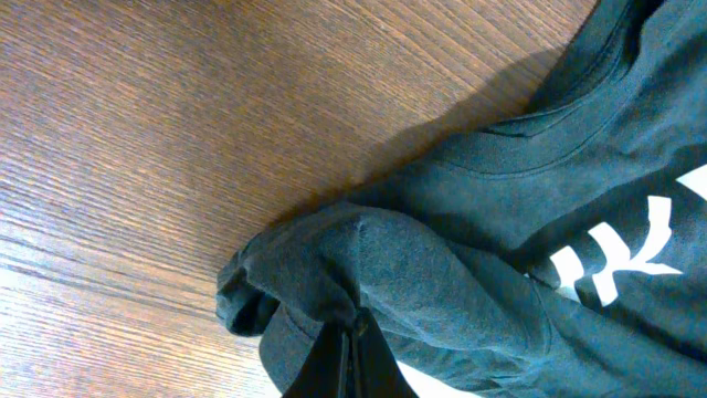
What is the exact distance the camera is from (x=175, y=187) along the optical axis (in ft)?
0.533

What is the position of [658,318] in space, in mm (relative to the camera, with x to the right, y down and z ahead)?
(215, 84, 250)

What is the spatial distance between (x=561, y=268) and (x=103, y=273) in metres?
0.247

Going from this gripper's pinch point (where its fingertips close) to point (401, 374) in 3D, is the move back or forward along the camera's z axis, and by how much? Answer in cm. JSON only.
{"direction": "back", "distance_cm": 3.3}

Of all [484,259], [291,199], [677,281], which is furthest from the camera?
[677,281]

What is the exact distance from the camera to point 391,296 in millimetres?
162

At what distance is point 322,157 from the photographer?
7.02 inches

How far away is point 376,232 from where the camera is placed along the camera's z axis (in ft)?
0.514

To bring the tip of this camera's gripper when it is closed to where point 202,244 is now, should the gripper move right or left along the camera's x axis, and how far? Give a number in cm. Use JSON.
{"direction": "left", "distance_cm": 7.2}

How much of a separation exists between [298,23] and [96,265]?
14.3 centimetres

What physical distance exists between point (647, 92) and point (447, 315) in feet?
0.592

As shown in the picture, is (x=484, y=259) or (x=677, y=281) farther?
(x=677, y=281)

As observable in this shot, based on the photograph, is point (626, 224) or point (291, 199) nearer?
point (291, 199)

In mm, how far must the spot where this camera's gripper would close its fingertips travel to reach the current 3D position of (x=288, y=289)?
39

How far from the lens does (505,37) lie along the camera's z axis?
0.191m

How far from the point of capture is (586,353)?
241 millimetres

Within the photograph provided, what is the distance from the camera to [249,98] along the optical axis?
164 millimetres

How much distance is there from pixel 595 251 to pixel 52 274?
286mm

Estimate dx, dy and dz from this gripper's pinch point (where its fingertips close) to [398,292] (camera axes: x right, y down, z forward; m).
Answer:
(0.021, 0.008, 0.067)

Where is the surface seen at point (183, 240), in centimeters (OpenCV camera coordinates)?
(-8.0, 1.9, 16.8)

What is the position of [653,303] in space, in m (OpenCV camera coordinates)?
(0.208, 0.072, 0.247)

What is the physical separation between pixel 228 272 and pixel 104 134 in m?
0.079

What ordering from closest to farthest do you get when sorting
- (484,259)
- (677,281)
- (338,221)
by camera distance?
(338,221), (484,259), (677,281)

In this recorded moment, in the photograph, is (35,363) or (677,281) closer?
(35,363)

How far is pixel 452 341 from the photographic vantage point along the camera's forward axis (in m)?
0.185

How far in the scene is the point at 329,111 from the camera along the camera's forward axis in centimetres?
17.5

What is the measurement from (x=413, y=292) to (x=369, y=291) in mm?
21
